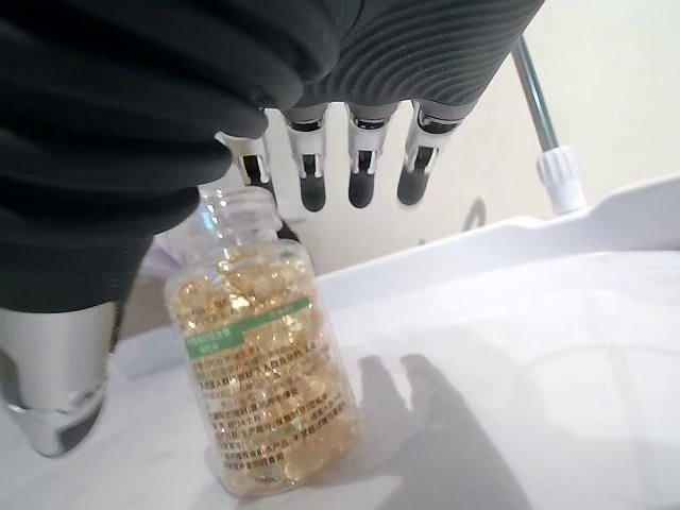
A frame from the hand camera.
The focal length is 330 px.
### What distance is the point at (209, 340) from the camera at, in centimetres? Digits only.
12.7

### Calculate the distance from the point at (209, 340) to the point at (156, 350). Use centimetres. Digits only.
37.0

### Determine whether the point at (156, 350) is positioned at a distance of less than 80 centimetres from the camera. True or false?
true

